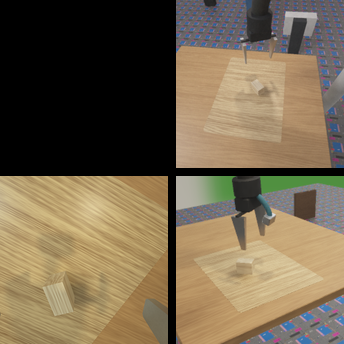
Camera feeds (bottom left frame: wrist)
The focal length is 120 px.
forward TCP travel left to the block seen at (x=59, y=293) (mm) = 86
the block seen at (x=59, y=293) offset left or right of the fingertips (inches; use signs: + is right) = -0.7
